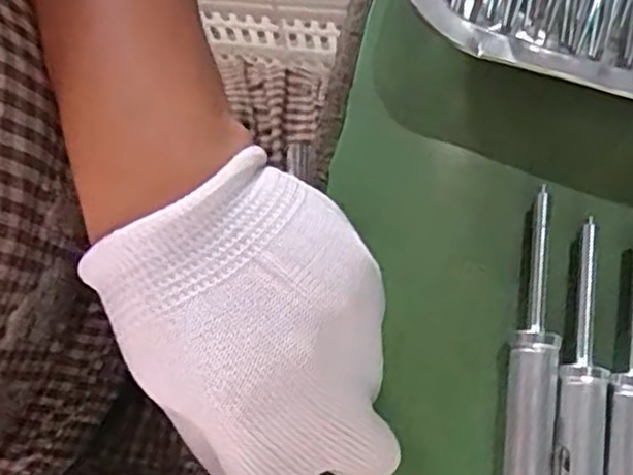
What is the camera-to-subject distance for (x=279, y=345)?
203mm

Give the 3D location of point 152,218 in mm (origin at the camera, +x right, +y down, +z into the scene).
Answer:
(-47, -5, 210)

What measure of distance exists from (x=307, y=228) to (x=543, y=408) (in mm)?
115

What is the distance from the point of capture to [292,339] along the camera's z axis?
0.668 ft

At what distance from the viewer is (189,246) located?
0.689 feet

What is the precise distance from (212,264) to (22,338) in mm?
109

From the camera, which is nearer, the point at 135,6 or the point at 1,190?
the point at 1,190

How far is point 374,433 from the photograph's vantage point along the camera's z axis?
8.72 inches

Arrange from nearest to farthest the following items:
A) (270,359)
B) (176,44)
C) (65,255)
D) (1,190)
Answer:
(270,359), (1,190), (176,44), (65,255)

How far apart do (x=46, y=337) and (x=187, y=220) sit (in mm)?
122

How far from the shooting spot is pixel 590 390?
0.250 m

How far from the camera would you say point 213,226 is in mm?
212

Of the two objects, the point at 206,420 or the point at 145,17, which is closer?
the point at 206,420

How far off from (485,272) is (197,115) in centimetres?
12.8

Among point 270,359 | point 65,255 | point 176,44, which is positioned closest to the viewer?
point 270,359

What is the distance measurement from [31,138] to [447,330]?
0.166 m

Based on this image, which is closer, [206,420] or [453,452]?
[206,420]

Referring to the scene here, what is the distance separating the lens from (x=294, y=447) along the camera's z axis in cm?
20.6

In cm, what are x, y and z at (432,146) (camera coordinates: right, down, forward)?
(4.8, -3.8, 29.6)

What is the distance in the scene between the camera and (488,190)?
28.8 centimetres

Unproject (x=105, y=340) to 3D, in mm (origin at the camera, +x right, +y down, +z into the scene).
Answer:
(-111, 55, 378)

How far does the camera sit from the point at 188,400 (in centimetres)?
21.0

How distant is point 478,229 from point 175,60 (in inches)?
5.21
